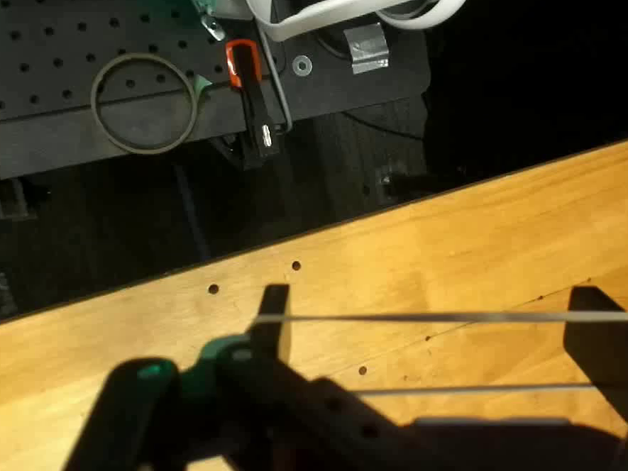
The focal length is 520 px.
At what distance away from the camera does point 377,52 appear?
1.602ft

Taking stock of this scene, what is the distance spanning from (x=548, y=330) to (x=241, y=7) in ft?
1.523

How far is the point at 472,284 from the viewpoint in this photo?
1.809ft

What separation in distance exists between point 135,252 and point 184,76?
862 mm

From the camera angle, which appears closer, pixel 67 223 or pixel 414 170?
pixel 67 223

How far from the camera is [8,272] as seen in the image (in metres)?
1.180

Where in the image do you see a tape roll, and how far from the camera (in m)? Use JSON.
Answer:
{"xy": [143, 149], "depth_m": 0.457}

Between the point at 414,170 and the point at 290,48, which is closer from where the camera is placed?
the point at 290,48

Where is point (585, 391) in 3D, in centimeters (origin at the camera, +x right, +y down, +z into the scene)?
(32.4, 18.7, 61.2)

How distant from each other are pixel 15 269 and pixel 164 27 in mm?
945

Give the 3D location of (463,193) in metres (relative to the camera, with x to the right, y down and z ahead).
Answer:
(0.155, -0.044, 0.535)

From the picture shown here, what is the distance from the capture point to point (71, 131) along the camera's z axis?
0.442 m

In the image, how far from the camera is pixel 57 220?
3.888 ft

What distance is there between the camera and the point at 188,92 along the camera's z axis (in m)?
0.453

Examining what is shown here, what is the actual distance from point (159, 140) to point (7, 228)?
891mm

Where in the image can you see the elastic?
(444,317)

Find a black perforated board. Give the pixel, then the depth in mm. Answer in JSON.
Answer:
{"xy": [52, 64], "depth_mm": 430}

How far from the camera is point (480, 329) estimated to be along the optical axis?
0.560 meters

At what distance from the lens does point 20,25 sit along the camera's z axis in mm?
421

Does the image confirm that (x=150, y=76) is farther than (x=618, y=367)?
Yes
